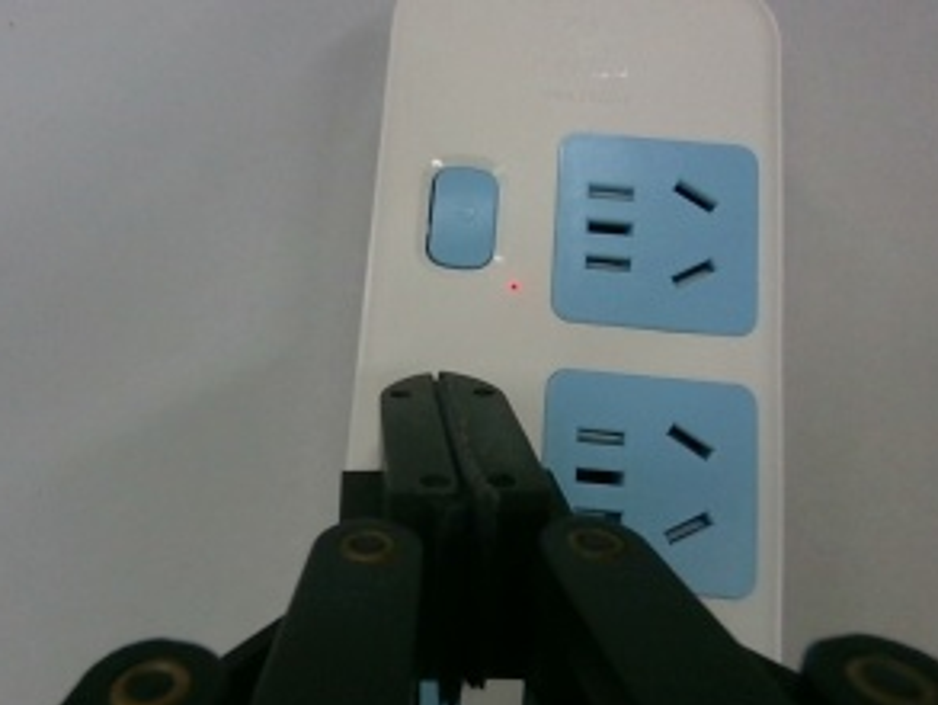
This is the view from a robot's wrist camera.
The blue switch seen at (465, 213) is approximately 1.1cm in width.
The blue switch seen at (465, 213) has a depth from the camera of 12.3cm.
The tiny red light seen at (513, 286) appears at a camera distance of 12.0cm.
